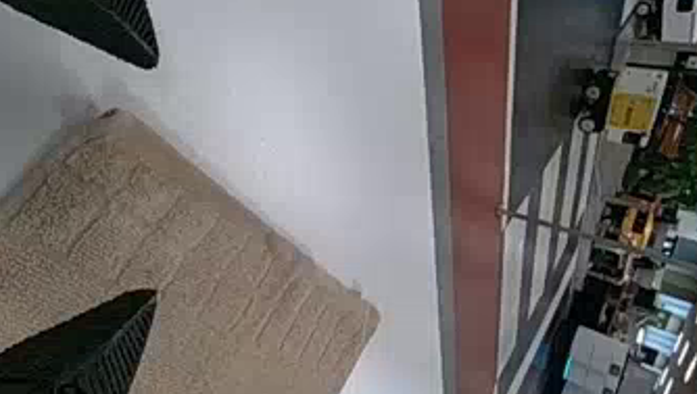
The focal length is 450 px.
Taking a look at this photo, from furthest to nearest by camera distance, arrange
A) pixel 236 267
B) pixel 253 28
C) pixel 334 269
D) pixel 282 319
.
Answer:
pixel 334 269 → pixel 282 319 → pixel 236 267 → pixel 253 28

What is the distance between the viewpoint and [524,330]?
549.2cm

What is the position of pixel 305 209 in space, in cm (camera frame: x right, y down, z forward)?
(-3.0, 0.8, 31.4)

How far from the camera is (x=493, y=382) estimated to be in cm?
487.3

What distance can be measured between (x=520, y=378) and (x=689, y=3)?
17.098 feet

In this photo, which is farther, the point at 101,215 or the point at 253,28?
the point at 253,28

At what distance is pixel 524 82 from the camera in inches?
124.47

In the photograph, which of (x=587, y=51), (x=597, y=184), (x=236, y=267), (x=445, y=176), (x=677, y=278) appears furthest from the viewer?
(x=677, y=278)

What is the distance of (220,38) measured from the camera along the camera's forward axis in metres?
0.222

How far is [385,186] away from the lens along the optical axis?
39.1cm

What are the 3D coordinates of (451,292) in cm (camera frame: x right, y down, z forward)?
(70.1, 65.3, 313.4)

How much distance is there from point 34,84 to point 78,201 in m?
0.051

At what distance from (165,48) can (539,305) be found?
20.710ft

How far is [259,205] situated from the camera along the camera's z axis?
0.278 meters

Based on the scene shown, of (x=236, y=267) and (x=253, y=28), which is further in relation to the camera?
(x=236, y=267)

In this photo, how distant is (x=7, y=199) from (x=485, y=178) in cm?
307.7

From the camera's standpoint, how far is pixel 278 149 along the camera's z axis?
27.7 cm

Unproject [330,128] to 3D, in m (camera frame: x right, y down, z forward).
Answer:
(-0.013, -0.048, 0.311)

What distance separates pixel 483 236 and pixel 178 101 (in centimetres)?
333.8

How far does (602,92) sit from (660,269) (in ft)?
20.635

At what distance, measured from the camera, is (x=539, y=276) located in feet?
17.581

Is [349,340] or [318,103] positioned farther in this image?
[349,340]

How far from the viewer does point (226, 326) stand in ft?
0.916
